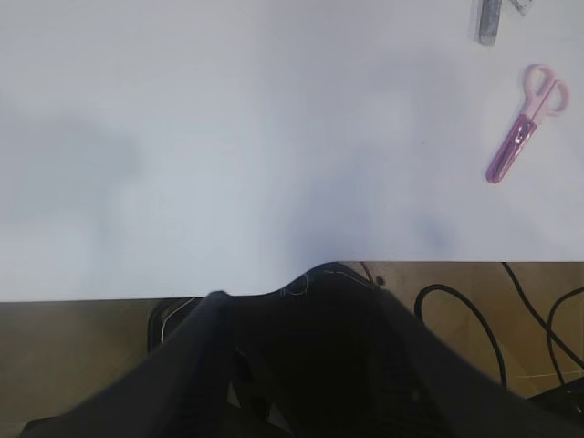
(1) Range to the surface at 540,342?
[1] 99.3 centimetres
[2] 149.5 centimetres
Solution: 2
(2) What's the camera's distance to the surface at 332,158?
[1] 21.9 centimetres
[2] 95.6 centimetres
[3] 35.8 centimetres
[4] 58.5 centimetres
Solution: 3
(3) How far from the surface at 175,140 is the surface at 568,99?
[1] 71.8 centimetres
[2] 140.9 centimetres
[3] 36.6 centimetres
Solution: 3
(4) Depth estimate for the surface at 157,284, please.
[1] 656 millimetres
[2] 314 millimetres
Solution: 2
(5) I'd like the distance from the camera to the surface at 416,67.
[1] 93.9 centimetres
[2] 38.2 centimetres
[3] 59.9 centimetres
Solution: 2
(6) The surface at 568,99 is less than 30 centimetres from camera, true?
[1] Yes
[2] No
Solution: 2
